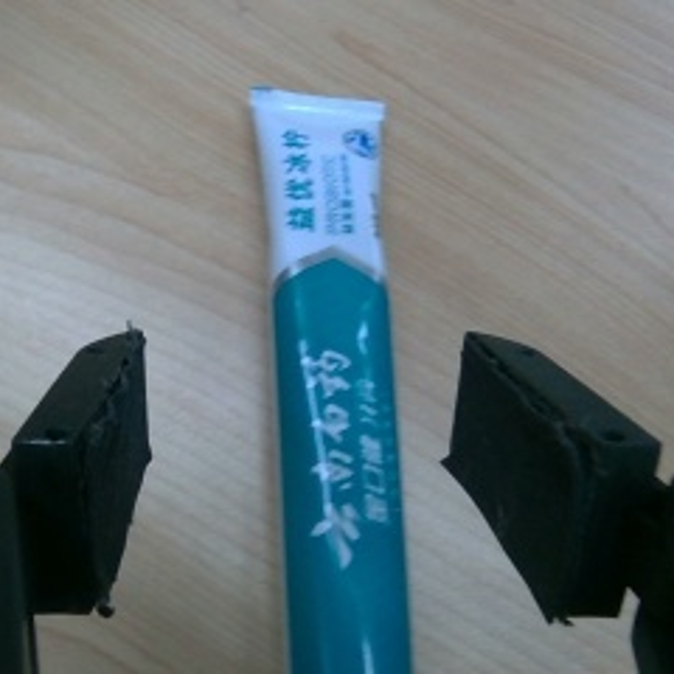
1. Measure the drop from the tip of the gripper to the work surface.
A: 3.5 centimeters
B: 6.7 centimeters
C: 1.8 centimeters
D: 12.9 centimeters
B: 6.7 centimeters
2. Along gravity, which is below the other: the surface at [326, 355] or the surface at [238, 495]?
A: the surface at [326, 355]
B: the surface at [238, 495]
B: the surface at [238, 495]
